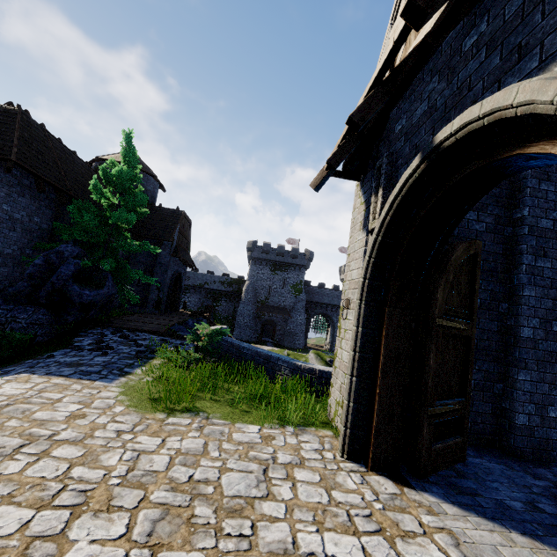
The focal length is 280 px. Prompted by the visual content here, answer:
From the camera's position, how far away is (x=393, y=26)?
522cm

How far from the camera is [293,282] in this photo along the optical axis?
49.6 meters

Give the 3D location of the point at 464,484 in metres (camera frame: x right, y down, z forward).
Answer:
(2.46, 2.73, 3.74)

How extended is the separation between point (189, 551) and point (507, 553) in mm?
2901

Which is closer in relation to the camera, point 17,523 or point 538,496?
point 17,523

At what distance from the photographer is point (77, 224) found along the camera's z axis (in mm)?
12488

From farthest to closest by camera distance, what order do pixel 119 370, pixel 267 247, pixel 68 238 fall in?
pixel 267 247
pixel 68 238
pixel 119 370

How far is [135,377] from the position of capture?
6.31m

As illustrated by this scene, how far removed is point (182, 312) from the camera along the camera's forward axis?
26887 millimetres

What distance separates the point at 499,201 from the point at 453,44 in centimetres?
348

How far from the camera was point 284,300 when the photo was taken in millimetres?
49234

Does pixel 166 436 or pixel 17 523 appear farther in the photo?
pixel 166 436

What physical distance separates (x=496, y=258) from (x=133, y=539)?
6.72 metres

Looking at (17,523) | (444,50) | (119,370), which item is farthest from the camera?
(119,370)

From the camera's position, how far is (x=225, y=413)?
4.98m

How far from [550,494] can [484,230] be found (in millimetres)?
4199

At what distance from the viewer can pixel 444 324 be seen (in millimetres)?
3925

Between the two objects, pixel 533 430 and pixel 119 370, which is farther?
pixel 119 370

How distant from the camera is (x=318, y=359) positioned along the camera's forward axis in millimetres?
20443

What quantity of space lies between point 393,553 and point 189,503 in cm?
189

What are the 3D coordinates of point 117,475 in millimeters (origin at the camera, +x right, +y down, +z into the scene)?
(-1679, 2056, 2947)

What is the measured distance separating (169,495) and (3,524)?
1.23m

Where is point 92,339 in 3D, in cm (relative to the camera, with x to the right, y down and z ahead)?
(-651, 213, 989)
